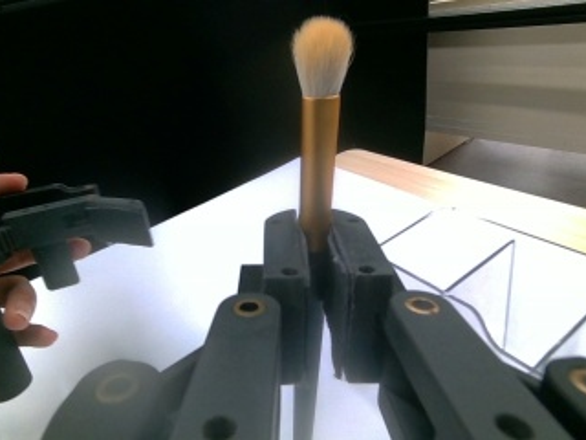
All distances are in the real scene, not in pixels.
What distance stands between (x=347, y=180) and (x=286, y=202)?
3.27 inches

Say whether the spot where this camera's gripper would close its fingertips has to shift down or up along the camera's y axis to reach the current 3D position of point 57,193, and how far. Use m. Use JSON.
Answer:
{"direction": "up", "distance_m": 0.021}

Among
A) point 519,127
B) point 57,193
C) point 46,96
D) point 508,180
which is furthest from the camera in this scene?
point 508,180

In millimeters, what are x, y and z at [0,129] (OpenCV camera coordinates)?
(-719, -223, 941)

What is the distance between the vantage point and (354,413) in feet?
0.798

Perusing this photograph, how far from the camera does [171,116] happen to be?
3.654ft

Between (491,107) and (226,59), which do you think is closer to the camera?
(226,59)

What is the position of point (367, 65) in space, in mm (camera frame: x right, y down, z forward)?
(224, -471, 1217)

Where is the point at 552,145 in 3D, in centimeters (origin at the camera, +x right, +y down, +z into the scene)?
(86.5, -24.9, 136.0)

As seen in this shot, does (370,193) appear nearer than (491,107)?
Yes

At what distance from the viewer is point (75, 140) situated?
1024 mm

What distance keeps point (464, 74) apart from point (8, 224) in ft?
5.238

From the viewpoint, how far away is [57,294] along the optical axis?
41.5 centimetres

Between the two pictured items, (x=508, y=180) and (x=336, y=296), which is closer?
(x=336, y=296)

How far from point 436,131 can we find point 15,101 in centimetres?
148.9

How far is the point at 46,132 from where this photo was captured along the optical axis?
0.988 metres

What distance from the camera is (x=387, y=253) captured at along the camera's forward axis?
0.370 metres

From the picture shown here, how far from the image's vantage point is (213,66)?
1.128m

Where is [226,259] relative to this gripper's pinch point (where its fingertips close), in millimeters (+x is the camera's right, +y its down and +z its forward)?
(-74, 35, 300)

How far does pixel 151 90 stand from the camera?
1072 millimetres

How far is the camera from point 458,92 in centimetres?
153.2

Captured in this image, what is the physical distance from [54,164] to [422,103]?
109.6 cm

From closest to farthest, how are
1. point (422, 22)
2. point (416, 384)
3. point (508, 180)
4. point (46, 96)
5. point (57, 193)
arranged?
point (416, 384) < point (57, 193) < point (46, 96) < point (422, 22) < point (508, 180)

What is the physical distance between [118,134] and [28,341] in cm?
94.8

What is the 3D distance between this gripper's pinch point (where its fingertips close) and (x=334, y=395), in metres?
0.180

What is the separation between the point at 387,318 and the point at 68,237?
0.191 meters

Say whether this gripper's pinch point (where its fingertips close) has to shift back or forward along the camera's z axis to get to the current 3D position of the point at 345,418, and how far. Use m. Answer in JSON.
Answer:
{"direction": "forward", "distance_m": 0.128}
